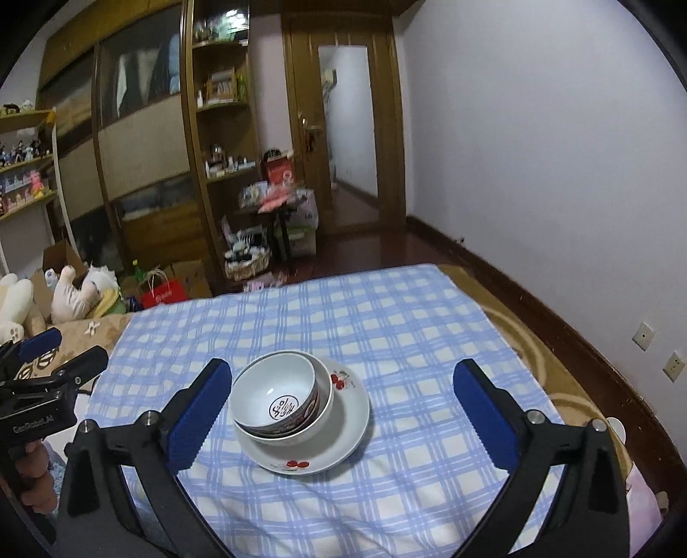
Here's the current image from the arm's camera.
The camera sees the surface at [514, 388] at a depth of 33.1 cm.
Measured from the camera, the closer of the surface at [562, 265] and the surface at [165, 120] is the surface at [562, 265].
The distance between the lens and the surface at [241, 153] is 145.5 cm.
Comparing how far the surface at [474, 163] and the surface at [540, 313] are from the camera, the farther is the surface at [474, 163].
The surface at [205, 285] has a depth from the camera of 138.4 cm.
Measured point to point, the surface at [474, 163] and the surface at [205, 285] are 173.3 cm apart.
